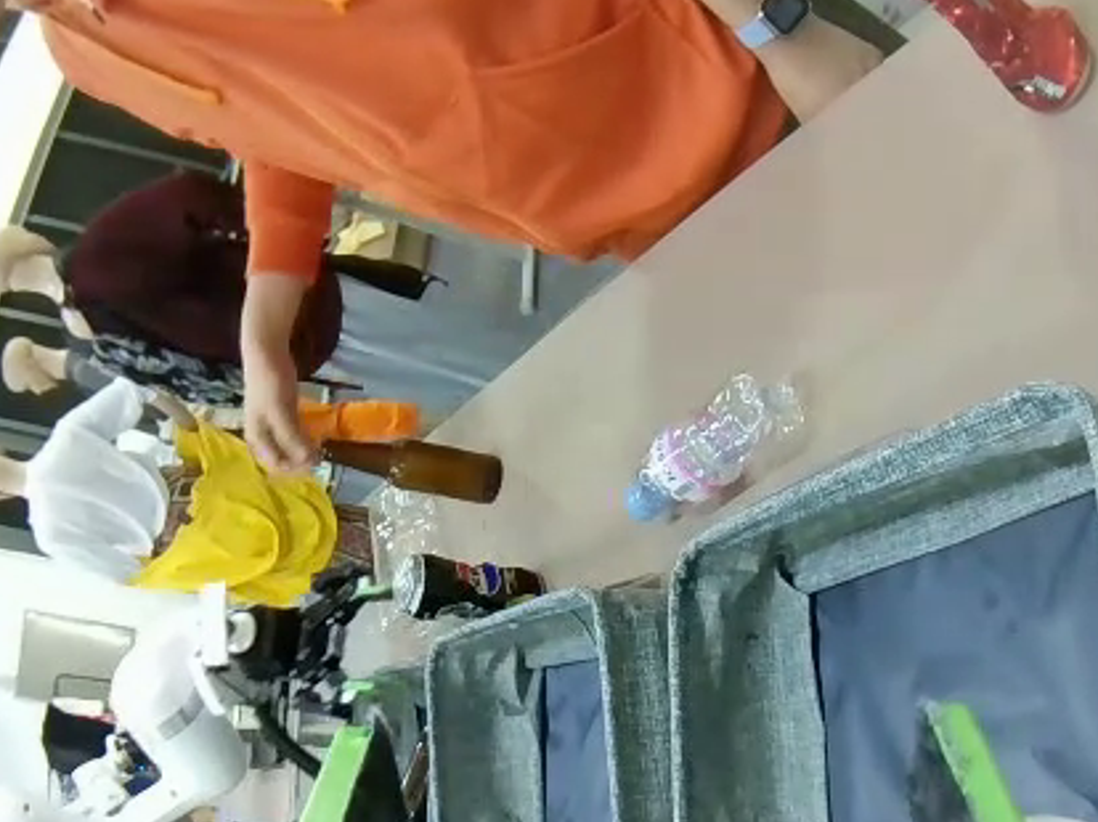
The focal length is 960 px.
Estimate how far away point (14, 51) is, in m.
5.264
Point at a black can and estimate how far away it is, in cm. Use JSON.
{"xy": [430, 587], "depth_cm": 82.4}
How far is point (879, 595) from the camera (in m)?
0.514
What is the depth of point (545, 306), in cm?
321.9
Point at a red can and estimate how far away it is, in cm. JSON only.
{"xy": [1038, 54], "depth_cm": 42.8}
